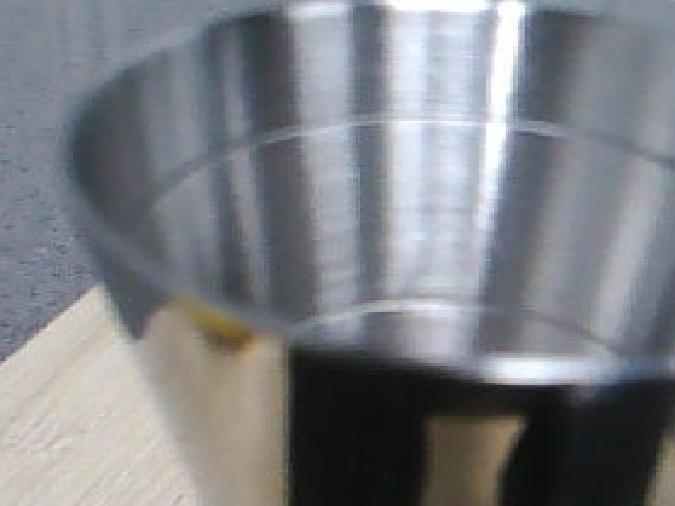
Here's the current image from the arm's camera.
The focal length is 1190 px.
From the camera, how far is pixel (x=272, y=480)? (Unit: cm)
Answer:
6.4
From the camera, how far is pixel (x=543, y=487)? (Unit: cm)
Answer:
5.9
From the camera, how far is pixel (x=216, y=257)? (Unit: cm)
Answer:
9.7
